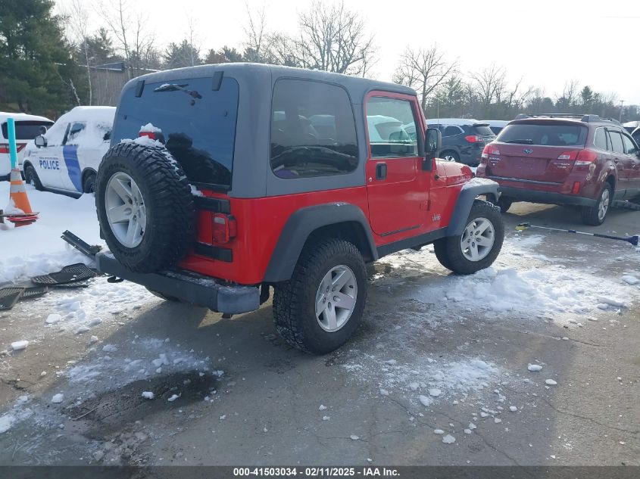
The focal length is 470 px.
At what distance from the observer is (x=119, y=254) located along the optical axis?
3.29 m

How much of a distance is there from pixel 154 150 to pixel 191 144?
290 millimetres

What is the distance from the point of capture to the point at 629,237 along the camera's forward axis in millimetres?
6781

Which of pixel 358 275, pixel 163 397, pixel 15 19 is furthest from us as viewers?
pixel 15 19

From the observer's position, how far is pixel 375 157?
3912mm

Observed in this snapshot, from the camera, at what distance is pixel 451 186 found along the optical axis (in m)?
5.00

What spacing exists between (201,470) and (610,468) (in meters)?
2.15

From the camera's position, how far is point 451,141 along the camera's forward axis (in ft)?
52.2

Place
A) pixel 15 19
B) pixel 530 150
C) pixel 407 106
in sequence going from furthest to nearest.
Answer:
pixel 15 19 > pixel 530 150 > pixel 407 106

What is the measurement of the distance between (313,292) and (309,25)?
3870 centimetres

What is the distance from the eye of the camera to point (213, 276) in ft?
10.8

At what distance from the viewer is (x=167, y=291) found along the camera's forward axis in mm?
3336

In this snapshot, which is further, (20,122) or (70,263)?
(20,122)

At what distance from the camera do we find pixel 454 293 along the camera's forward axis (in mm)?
4906

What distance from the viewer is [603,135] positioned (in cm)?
837

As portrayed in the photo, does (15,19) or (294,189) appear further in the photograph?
(15,19)

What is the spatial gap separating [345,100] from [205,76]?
1.08m

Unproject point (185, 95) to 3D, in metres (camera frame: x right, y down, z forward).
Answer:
(-0.96, -1.02, 3.34)

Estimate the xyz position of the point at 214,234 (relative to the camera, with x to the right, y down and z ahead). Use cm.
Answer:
(-71, -4, 315)

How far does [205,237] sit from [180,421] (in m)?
1.19

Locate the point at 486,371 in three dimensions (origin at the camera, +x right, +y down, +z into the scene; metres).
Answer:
(1.21, 0.95, 3.41)

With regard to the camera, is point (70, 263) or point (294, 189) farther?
point (70, 263)

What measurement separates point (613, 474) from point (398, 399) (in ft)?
3.94
